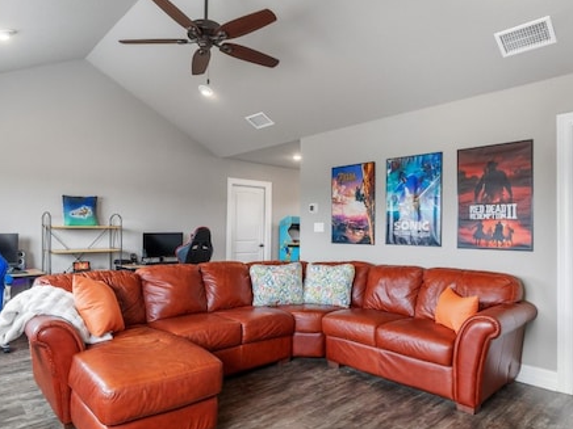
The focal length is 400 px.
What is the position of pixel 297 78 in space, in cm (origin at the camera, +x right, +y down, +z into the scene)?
(11, -142, 423)

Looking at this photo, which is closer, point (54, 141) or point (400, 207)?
point (400, 207)

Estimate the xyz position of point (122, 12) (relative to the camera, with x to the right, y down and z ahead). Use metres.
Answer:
(-1.64, -2.02, 4.05)

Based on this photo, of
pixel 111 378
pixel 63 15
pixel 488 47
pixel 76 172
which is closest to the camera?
pixel 111 378

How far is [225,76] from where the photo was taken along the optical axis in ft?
15.1

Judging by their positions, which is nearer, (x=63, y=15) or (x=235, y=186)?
(x=63, y=15)

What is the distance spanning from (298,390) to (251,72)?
3250mm

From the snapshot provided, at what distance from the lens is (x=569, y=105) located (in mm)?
3103

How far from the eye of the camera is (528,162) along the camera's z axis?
328cm

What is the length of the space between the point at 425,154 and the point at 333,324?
1.93m

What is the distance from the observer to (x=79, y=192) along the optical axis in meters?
5.33

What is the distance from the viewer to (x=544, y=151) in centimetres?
321

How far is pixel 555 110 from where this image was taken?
3169 mm

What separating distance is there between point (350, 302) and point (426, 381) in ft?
3.99

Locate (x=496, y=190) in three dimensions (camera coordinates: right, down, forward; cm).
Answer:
(181, -20, 347)

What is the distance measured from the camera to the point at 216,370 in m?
2.19

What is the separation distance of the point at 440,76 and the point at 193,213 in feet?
14.1

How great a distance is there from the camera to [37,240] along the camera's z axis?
4.96m

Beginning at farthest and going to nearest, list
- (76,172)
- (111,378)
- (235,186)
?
(235,186), (76,172), (111,378)

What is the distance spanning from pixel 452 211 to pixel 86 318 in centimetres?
320

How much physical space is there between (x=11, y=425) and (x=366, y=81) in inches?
154

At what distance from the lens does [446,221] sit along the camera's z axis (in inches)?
150
